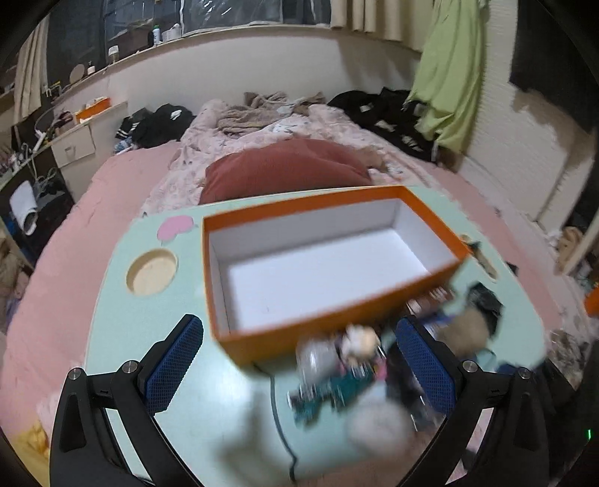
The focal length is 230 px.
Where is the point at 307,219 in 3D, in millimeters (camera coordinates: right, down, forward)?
(11, -37, 275)

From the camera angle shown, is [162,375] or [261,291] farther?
[261,291]

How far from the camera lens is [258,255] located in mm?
286

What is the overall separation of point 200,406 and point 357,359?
14.7cm

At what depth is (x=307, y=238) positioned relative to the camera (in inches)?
11.66

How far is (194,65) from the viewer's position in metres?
0.87

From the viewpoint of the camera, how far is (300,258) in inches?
11.31

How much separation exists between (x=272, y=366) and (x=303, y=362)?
0.145ft

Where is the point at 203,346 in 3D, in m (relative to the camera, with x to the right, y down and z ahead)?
(-0.095, 0.096, 0.203)

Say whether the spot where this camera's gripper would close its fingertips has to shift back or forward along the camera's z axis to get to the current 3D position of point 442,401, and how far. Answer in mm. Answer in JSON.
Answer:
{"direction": "back", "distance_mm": 70}

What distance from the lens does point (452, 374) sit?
0.06 m

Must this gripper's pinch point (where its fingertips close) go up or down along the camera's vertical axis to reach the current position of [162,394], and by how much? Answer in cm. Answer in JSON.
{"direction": "down", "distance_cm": 2.2}

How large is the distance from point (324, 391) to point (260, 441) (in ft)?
0.24

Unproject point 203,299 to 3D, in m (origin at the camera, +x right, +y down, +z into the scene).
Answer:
(-0.108, 0.056, 0.242)

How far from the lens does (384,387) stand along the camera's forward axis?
0.555ft

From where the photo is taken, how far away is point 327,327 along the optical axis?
0.587ft

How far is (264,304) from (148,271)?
0.543 feet

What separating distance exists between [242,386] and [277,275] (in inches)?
5.24

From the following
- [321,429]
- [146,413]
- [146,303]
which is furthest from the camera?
[146,303]

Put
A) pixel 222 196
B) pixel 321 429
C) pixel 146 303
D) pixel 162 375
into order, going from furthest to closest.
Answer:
pixel 222 196 → pixel 146 303 → pixel 321 429 → pixel 162 375

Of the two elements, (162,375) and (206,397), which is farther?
(206,397)

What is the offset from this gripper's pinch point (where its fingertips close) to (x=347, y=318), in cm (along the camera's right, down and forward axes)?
(3.9, 2.0, 4.8)

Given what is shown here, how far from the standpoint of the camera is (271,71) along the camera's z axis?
3.403 feet

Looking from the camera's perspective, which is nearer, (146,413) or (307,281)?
(146,413)

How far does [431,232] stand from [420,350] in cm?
21.2

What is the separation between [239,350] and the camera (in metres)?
0.17

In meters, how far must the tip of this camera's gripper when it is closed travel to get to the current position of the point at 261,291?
0.13
